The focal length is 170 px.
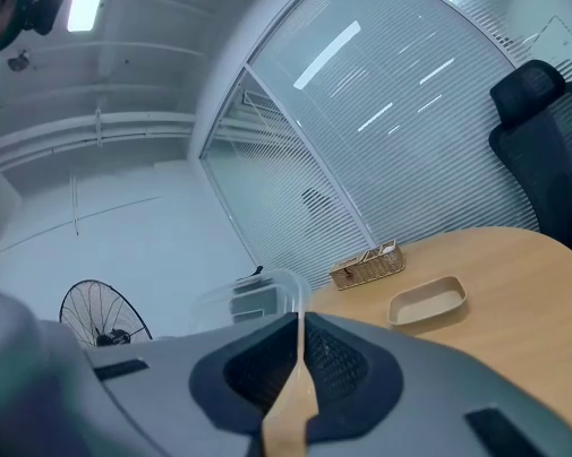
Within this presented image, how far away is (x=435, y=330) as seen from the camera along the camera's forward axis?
22.7 cm

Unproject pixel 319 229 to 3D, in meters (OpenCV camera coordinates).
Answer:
(0.210, 0.004, 1.042)

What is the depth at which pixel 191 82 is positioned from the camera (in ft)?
4.61

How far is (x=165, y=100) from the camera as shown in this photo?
1.62m

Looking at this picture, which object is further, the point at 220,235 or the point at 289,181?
the point at 220,235

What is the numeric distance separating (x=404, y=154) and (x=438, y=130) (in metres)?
0.18

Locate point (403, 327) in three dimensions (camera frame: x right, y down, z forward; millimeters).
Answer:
(232, 202, 271)

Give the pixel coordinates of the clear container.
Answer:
[247, 298]

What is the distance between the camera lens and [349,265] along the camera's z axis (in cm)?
65.6

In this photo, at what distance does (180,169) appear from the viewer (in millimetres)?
1733

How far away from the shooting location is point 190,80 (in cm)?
141.2

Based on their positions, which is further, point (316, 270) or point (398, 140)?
point (316, 270)

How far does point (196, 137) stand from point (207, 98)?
42.5cm

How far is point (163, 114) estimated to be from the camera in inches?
51.14

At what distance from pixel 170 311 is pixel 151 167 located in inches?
58.48

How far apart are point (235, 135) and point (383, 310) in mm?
1497

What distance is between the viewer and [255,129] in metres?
1.13

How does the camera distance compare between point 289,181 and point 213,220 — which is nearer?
point 289,181
